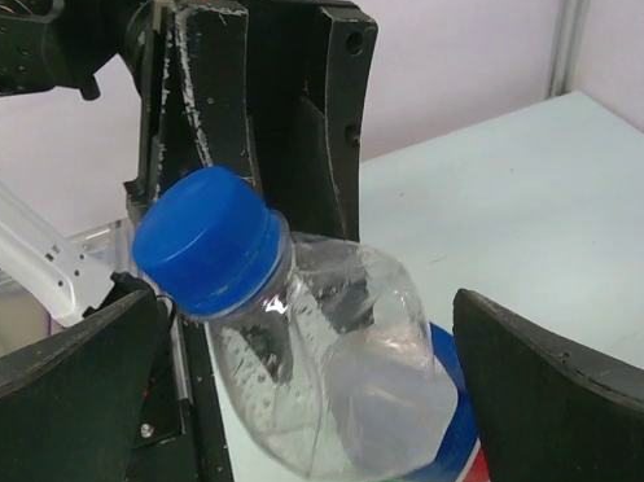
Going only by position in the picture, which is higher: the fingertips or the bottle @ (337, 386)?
the fingertips

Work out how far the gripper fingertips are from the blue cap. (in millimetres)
54 mm

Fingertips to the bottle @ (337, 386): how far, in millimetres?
36 mm

